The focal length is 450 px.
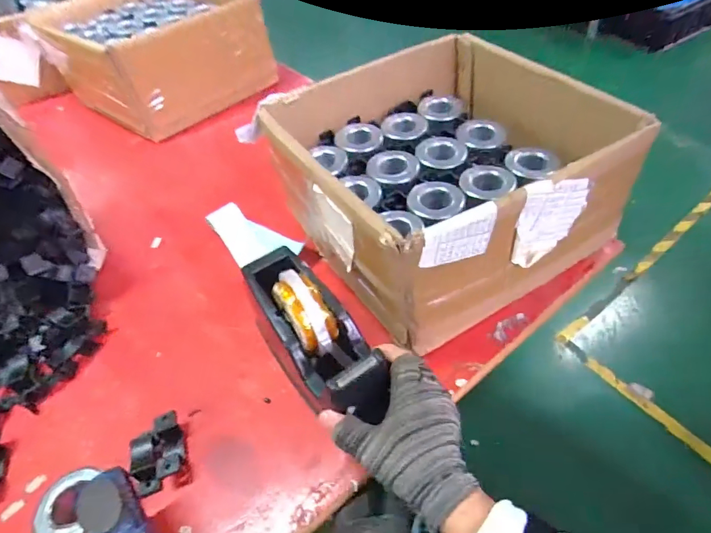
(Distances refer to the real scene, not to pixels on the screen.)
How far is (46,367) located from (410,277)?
17.13 inches

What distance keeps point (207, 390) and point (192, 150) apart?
1.639ft

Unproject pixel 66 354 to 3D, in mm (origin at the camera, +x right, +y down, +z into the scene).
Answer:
(-330, 101, 543)

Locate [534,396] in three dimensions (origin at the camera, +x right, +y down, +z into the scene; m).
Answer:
(0.579, 0.418, 1.415)

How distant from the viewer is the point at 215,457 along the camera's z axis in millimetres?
444

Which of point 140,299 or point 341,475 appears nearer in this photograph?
point 341,475

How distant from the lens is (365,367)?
1.256ft

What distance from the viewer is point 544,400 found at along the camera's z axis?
1394 millimetres

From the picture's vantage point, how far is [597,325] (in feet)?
4.42

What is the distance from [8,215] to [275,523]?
0.47m

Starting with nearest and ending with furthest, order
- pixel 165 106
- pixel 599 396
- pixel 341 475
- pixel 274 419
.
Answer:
1. pixel 341 475
2. pixel 274 419
3. pixel 165 106
4. pixel 599 396

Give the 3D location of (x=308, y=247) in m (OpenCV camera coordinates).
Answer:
(-0.058, -0.025, 0.591)

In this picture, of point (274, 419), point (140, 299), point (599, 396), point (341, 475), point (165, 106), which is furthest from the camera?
point (599, 396)

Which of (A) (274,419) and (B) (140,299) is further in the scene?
(B) (140,299)

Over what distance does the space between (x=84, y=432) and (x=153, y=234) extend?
0.30 meters

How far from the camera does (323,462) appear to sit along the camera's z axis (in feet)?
1.39

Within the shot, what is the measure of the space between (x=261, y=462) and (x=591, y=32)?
2770 millimetres

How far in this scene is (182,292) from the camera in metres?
0.60

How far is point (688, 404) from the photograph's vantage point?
64.51 inches

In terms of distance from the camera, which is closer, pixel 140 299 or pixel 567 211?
pixel 567 211

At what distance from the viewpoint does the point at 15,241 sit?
561mm

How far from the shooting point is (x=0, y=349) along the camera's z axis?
535 mm

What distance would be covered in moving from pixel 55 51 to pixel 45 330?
71.1 cm
